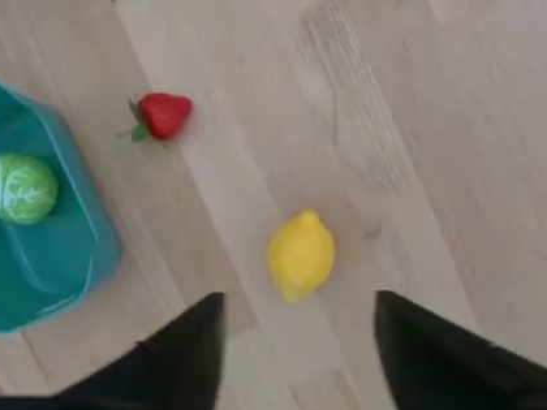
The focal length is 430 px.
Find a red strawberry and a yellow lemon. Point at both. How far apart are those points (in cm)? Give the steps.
Red strawberry: pixel (162, 109), depth ≈ 27.4 cm
Yellow lemon: pixel (301, 247), depth ≈ 26.2 cm
Offset in the image plane ≈ 12.5 cm
Depth offset = 27.4 - 26.2 = 1.2 cm
Total distance = √(offset in the image plane² + depth offset²) = √(12.5² + 1.2²) = 12.6 cm
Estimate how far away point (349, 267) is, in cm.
29.5
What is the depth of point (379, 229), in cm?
28.8
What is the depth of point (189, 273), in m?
0.32
